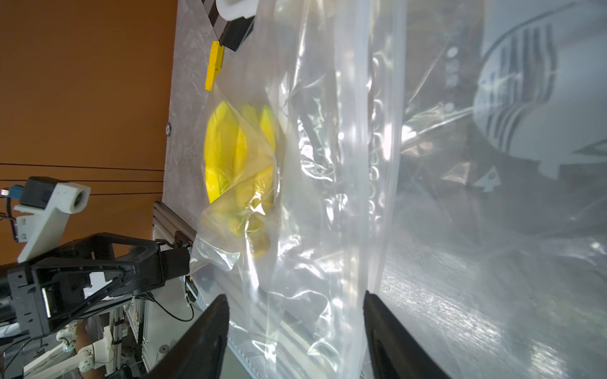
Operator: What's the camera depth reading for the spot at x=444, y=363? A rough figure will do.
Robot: About 20 centimetres.
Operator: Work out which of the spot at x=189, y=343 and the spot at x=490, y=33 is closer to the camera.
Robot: The spot at x=189, y=343.
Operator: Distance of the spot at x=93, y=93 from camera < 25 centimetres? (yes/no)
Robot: No.
